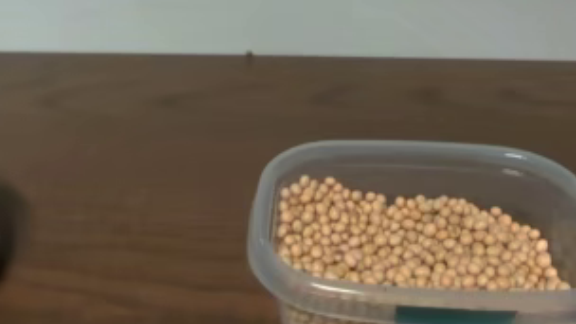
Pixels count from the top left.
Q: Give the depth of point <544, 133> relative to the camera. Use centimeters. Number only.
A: 49.4
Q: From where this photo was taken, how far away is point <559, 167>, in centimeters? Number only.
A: 30.8
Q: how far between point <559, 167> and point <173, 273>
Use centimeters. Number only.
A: 21.4
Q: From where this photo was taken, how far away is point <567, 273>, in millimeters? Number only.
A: 286
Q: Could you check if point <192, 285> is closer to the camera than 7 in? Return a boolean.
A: False
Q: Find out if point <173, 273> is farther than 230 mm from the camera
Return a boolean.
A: True
